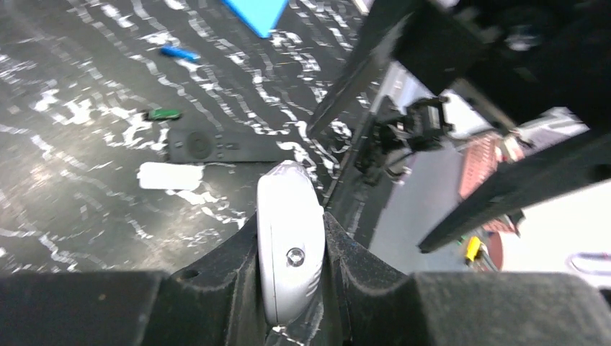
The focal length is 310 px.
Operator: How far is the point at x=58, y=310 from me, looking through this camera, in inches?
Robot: ~1.2 inches
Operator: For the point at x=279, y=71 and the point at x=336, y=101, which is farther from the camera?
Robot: The point at x=279, y=71
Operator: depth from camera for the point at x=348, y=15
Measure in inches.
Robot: ~24.3 inches
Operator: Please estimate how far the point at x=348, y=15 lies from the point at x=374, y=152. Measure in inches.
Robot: ~11.0 inches
